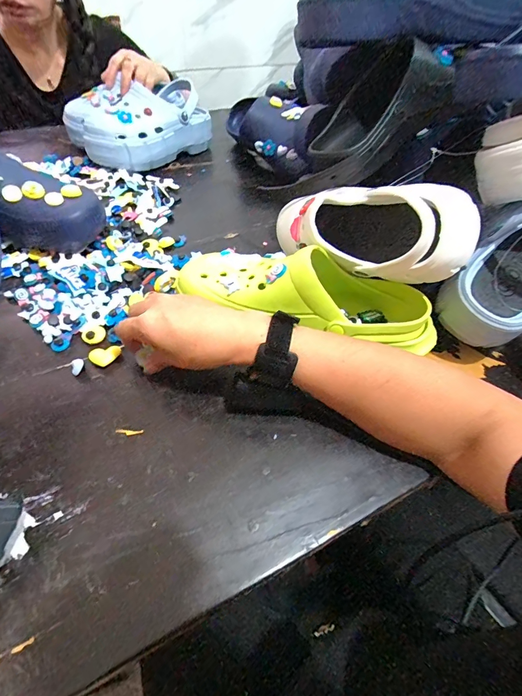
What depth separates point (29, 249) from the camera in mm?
499

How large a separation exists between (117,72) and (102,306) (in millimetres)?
533

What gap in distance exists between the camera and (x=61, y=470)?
0.317 m

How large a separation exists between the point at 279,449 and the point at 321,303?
15.3cm

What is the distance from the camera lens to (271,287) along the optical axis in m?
0.377

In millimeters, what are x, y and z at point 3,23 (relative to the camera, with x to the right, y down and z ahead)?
(-554, -699, 766)

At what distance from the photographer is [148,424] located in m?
0.349

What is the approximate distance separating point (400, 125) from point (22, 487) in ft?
1.832

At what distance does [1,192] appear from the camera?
0.439 metres

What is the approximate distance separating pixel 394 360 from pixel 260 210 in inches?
15.90

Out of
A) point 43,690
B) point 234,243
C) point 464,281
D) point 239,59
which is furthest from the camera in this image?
point 239,59

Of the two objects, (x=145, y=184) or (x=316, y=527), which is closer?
(x=316, y=527)

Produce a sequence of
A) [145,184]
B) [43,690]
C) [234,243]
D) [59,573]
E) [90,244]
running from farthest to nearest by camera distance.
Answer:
[145,184] → [234,243] → [90,244] → [59,573] → [43,690]

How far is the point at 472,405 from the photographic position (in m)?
0.295

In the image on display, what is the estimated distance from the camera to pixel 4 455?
320 millimetres

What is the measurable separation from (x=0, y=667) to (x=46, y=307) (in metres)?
0.335

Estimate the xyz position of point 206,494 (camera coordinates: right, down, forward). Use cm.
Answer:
(-4.8, 12.8, 31.2)

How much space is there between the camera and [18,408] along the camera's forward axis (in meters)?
0.354

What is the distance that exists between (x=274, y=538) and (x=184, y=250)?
0.405m

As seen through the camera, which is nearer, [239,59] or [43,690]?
[43,690]

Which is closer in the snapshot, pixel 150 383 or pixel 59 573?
pixel 59 573

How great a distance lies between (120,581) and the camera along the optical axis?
26.6cm

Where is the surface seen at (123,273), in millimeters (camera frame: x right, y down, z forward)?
(-176, -96, 455)
